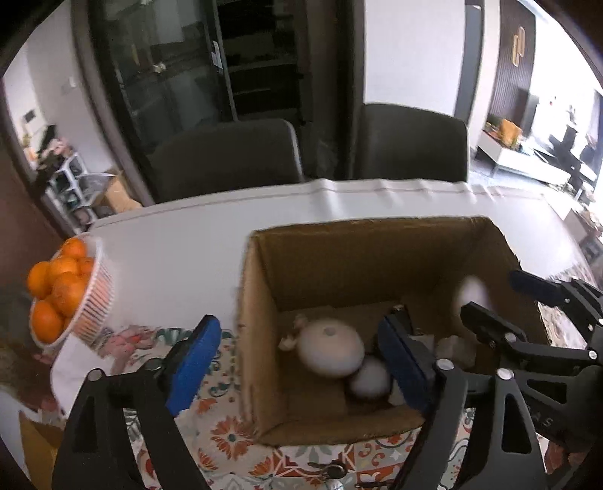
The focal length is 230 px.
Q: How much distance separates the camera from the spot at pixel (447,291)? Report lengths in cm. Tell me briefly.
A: 26.4 centimetres.
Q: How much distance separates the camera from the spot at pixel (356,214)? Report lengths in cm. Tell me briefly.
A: 40.3 centimetres.
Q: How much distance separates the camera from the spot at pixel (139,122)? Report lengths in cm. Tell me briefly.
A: 103.1 centimetres.
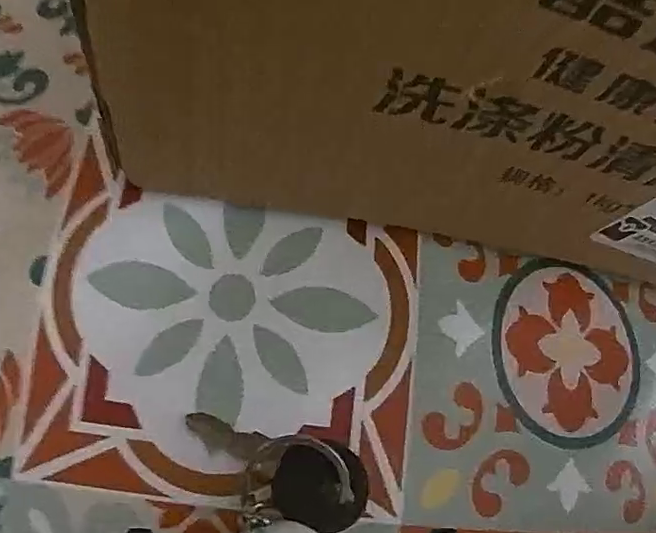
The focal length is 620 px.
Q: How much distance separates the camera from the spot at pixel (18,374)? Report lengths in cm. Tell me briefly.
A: 13.2 centimetres.
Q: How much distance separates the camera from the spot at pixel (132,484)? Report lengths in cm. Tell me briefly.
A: 12.8 centimetres.
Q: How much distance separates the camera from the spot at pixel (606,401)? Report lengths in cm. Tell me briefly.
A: 15.9 centimetres.
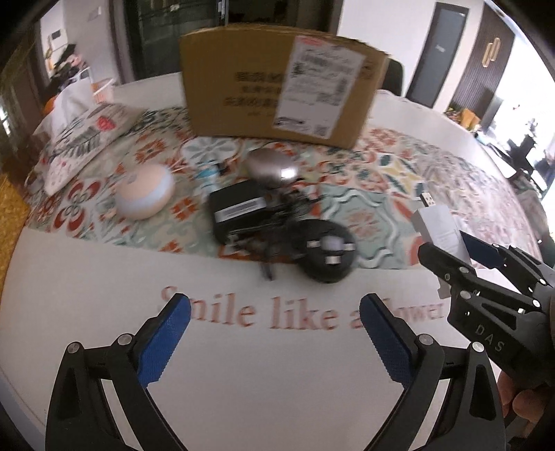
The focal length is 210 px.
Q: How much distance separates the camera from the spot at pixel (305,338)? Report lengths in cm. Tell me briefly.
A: 15.3 centimetres.
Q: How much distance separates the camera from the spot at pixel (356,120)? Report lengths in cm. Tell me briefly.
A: 23.0 centimetres.
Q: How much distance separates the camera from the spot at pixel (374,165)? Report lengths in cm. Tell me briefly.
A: 26.8 centimetres.
